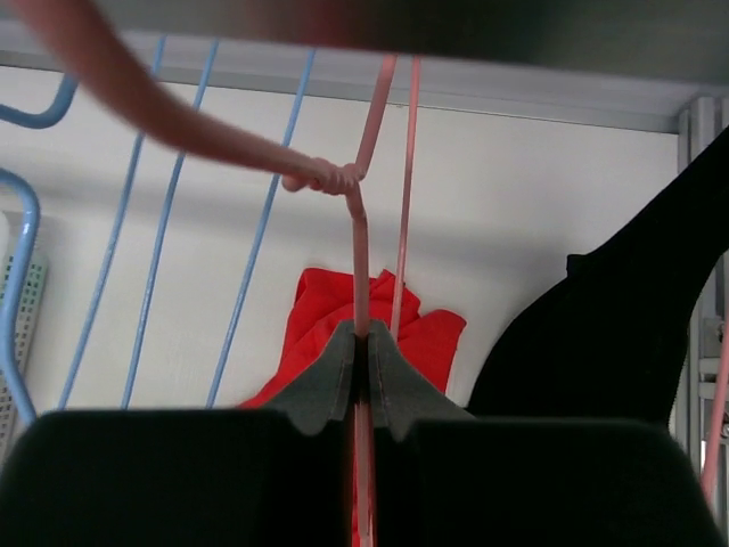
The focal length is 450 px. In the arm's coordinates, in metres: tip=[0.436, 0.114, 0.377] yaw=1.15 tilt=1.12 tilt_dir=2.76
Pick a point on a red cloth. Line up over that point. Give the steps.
Red cloth: at (428, 336)
Spot straight below the gripper: (394, 368)
Error right in the picture ≈ 0.038 m
Error up in the picture ≈ 0.033 m
Picture right, in the arm's axes = (cos(yaw), sin(yaw)) = (cos(1.15), sin(1.15)) = (0.408, 0.913)
Picture up, in the arm's axes = (-sin(yaw), cos(yaw)) = (-0.913, 0.408)
Move = error right × picture right + error up × picture up = 0.038 × (0.408, 0.913) + 0.033 × (-0.913, 0.408) = (-0.015, 0.048) m
Target = tip + move = (0.436, 0.114) + (-0.015, 0.048) = (0.421, 0.162) m
Distance to move = √((-0.015)² + 0.048²) = 0.050 m
Lined up before moving (within 0.02 m)? 0.050 ≥ 0.02, so no
